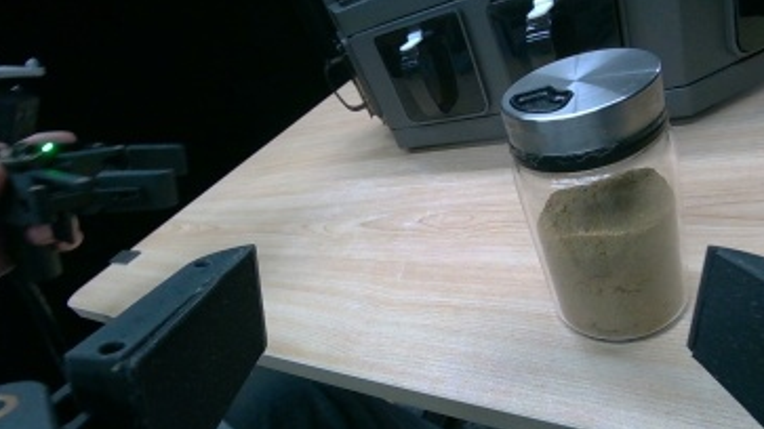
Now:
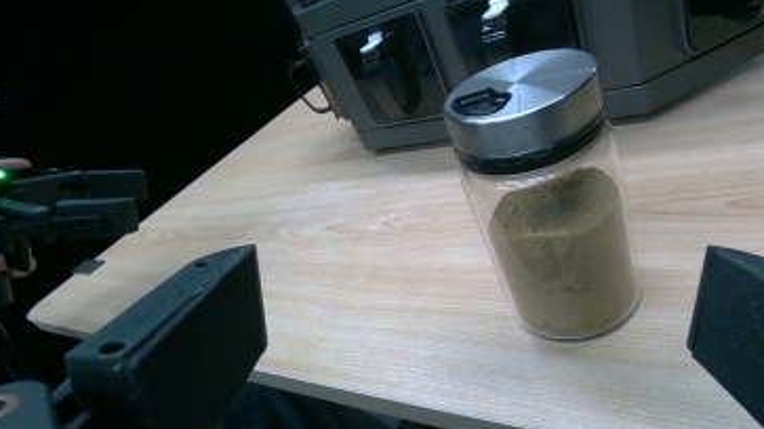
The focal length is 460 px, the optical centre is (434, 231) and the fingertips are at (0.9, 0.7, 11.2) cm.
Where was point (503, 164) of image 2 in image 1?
[563, 162]
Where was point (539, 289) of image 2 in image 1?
[589, 288]
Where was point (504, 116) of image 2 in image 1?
[566, 114]
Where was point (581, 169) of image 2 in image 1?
[635, 169]
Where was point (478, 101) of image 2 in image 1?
[536, 99]
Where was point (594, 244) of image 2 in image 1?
[648, 245]
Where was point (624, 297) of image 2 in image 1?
[674, 299]
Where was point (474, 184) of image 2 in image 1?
[528, 181]
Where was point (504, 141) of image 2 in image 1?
[564, 139]
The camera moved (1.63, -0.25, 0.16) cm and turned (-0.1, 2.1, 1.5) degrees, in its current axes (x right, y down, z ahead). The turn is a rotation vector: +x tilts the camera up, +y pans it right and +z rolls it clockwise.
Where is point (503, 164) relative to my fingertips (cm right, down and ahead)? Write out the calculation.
Match in image 1: (563, 162)
Lens distortion: small
With the camera's turn undone = (563, 162) rotated by (0.1, -2.1, -1.5) degrees = (543, 159)
Parallax in x = 543 - 503 = 40 px
Pixels from centre = 543 - 434 = 109 px
Depth = (focal length * move right - pixels from centre * move ahead) / parallax = (460 * 1.63 - 109 * 0.16) / 40 = (749.8 - 17.44) / 40 = 732.36 / 40 = 18.3 cm
Right of the camera = (x - centre x) * depth / focal length = (503 - 434) * 18.3 / 460 = 2.7 cm
Down from the camera = (y - centre y) * depth / focal length = (164 - 231) * 18.3 / 460 = -2.7 cm
Offset = (right, down, depth) - fingertips = (2.7, -2.7, 18.3) - (0.9, 0.7, 11.2) = (1.8, -3.4, 7.1) cm
Would the fingertips close on that exact spot? no
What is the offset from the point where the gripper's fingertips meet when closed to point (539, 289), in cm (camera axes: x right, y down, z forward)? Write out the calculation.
Match in image 1: (589, 288)
Lens distortion: small
With the camera's turn undone = (589, 288) rotated by (0.1, -2.1, -1.5) degrees = (572, 283)
Parallax in x = 572 - 539 = 33 px
Pixels from centre = 572 - 434 = 138 px
Depth = (focal length * move right - pixels from centre * move ahead) / parallax = (460 * 1.63 - 138 * 0.16) / 33 = (749.8 - 22.08) / 33 = 727.72 / 33 = 22.1 cm
Right of the camera = (x - centre x) * depth / focal length = (539 - 434) * 22.1 / 460 = 5.0 cm
Down from the camera = (y - centre y) * depth / focal length = (289 - 231) * 22.1 / 460 = 2.8 cm
Offset = (right, down, depth) - fingertips = (5.0, 2.8, 22.1) - (0.9, 0.7, 11.2) = (4.1, 2.1, 10.9) cm
Would the fingertips close on that exact spot? no
